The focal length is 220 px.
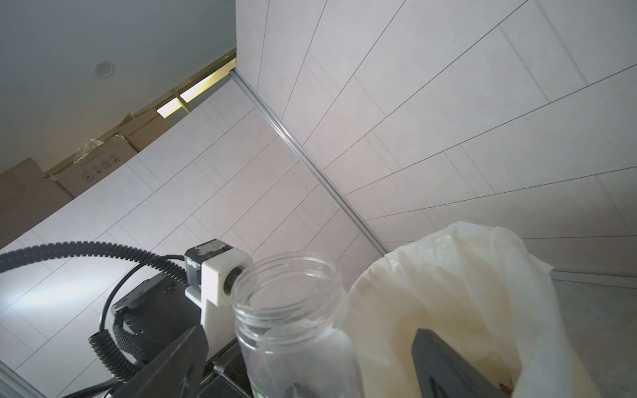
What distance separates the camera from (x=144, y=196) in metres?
0.74

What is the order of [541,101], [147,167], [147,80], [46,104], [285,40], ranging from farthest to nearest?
1. [147,80]
2. [46,104]
3. [147,167]
4. [285,40]
5. [541,101]

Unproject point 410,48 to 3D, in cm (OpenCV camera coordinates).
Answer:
(17.8, -26.5, 39.0)

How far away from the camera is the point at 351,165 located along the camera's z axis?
732 millimetres

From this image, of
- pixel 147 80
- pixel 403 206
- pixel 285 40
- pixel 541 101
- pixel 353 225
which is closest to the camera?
pixel 541 101

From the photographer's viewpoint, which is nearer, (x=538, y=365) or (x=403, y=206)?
(x=538, y=365)

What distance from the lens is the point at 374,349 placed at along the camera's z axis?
0.34 metres

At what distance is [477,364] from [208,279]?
0.47 meters

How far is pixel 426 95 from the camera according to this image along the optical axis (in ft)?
1.40

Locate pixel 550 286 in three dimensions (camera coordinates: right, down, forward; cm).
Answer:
(20.6, 5.9, 18.9)

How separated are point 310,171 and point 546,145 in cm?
65.9

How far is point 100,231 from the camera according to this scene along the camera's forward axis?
27.73 inches

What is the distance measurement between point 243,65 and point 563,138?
83.8 centimetres

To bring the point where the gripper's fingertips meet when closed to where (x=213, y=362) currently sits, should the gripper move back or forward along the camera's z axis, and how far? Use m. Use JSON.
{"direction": "forward", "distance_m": 0.089}

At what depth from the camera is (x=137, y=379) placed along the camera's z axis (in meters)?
0.06

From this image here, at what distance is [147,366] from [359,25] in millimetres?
533

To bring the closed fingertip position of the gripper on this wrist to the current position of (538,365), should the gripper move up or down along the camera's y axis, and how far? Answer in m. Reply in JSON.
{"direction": "down", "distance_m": 0.047}

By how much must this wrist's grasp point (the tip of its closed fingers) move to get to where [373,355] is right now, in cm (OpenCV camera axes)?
(9.7, 15.1, 24.0)

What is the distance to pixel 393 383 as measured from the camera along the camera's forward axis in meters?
0.34

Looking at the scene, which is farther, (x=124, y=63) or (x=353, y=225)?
(x=124, y=63)

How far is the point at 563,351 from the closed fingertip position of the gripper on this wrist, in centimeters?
18.4

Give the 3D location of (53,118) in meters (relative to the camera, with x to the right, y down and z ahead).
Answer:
(-1.842, -0.632, 1.610)

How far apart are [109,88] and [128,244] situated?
1723 mm

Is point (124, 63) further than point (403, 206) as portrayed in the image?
Yes

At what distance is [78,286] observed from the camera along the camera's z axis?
673 millimetres

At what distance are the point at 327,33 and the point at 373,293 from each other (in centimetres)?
50.1

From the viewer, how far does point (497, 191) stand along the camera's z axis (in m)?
0.46
